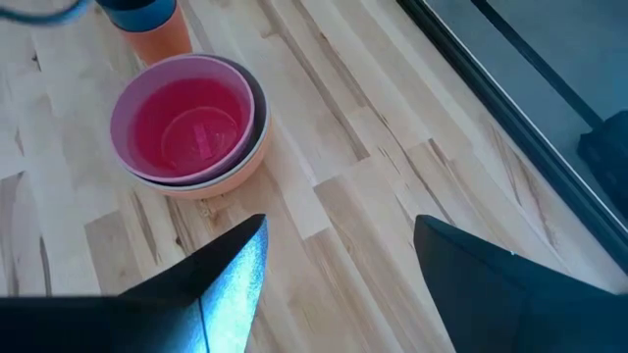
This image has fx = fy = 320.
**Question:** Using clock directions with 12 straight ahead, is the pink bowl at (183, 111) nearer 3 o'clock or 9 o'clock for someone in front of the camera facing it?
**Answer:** 3 o'clock

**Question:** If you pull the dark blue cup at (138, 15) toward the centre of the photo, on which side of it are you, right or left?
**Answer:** right

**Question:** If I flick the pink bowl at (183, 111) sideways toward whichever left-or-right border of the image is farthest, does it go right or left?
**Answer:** right

